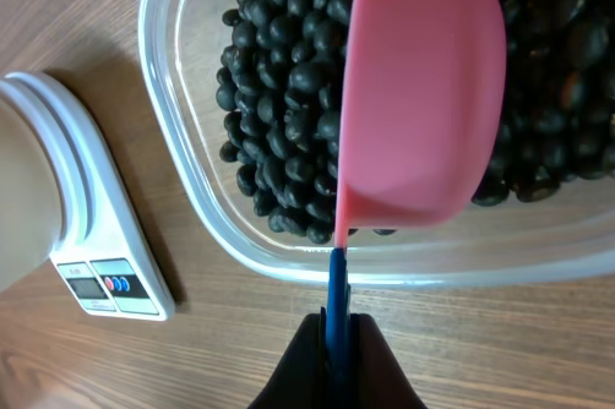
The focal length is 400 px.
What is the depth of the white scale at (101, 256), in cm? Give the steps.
Actual size ≈ 21.4 cm
Opposite edges: (22, 72), (128, 317)
Size in pixels = √((128 − 22)² + (317 − 72)²) = 267 px
Depth = focal length × actual size / size in pixels = 400 × 21.4 / 267 = 32.1 cm
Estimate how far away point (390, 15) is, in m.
0.084
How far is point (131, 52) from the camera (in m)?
0.256
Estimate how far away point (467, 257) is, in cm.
10.5
